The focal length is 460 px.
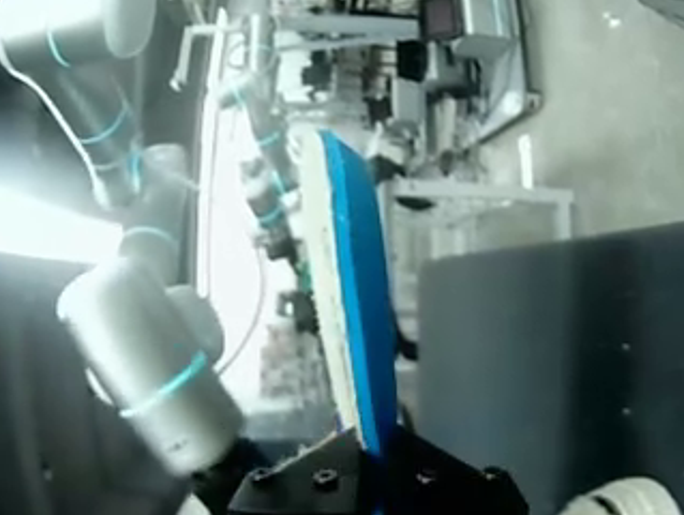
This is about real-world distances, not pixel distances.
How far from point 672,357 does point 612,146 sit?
1.276 metres

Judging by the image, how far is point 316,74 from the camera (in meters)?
3.698

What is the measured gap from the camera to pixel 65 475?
9.850 ft

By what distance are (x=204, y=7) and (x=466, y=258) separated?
18.619 ft

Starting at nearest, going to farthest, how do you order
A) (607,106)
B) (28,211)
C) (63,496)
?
(607,106), (28,211), (63,496)

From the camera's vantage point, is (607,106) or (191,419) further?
(607,106)

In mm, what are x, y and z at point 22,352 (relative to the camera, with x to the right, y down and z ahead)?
(-2346, 661, 2650)

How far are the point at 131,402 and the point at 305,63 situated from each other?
3.892 m

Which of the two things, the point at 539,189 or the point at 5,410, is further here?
the point at 5,410

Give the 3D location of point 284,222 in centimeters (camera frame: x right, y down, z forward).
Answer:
(-20.7, -12.6, 161.0)

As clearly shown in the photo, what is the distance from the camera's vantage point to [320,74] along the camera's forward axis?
3.703 m

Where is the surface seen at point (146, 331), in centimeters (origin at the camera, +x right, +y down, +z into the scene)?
(-15.7, 5.8, 33.6)

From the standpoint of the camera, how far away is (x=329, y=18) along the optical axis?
1949mm

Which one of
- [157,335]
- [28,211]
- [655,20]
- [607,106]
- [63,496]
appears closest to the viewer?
[157,335]

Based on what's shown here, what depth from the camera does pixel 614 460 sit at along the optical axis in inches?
9.39

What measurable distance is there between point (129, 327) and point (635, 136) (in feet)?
4.375

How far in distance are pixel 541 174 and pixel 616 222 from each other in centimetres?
53.1

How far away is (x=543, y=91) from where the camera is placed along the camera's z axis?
1615mm

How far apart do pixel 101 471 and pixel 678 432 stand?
4.805m

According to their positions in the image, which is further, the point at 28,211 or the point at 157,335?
the point at 28,211

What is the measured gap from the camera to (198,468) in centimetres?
34.7

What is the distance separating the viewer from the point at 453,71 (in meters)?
2.166

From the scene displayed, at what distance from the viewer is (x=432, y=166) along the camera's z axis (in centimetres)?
312.8
